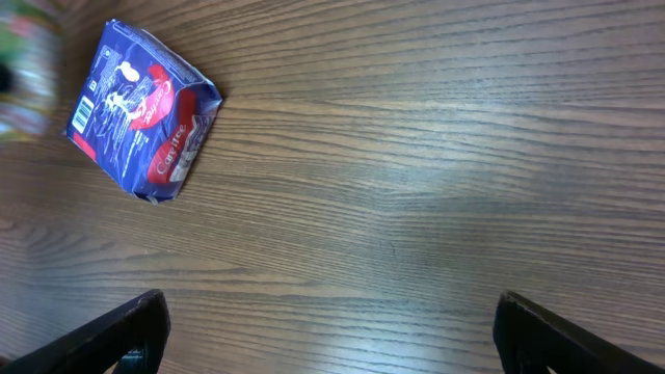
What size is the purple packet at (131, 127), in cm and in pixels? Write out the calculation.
Real size ≈ 12.8 cm
Edges: (109, 175), (170, 50)
Apparent size = √((170 − 109)² + (175 − 50)²) = 139 px
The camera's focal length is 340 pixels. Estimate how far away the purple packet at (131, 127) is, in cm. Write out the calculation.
Depth = focal length × real size / apparent size = 340 × 12.8 / 139 = 31.3 cm
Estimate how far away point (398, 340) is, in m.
0.284
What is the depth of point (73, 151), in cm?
40.7
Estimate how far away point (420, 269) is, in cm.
27.6
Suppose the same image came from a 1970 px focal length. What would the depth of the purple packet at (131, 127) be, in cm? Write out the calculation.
Depth = focal length × real size / apparent size = 1970 × 12.8 / 139 = 181.4 cm
